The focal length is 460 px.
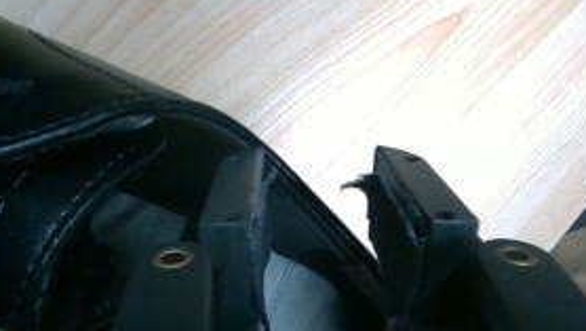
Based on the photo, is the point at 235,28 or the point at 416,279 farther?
the point at 235,28

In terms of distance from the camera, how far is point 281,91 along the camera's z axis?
0.648 feet

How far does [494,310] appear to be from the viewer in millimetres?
68

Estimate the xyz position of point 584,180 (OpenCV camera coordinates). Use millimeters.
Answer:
(154, 8, 242)

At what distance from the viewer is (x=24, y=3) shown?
0.564ft

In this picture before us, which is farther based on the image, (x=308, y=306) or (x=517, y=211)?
(x=517, y=211)

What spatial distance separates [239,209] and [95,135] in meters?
0.037

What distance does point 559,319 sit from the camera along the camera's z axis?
0.061 m

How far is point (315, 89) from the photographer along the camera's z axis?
0.663 ft

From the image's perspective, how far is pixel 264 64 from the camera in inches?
7.74

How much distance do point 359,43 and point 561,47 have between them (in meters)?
0.117

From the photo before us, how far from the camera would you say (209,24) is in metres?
0.192

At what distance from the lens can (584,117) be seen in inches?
9.68

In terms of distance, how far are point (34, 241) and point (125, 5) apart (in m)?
0.126

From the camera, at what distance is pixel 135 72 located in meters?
0.181

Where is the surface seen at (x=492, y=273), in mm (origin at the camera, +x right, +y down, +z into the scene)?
(32, 17, 72)

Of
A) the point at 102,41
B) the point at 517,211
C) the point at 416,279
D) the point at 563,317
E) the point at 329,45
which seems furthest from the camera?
the point at 517,211

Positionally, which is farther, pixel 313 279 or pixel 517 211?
pixel 517 211

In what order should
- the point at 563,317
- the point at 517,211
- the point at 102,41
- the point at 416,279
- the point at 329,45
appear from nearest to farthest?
the point at 563,317
the point at 416,279
the point at 102,41
the point at 329,45
the point at 517,211

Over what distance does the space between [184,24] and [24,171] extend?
0.115m

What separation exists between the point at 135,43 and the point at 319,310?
0.435 feet

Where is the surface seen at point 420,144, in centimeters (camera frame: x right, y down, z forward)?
(5.9, -1.0, 21.5)

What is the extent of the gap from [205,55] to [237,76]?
1.5 centimetres
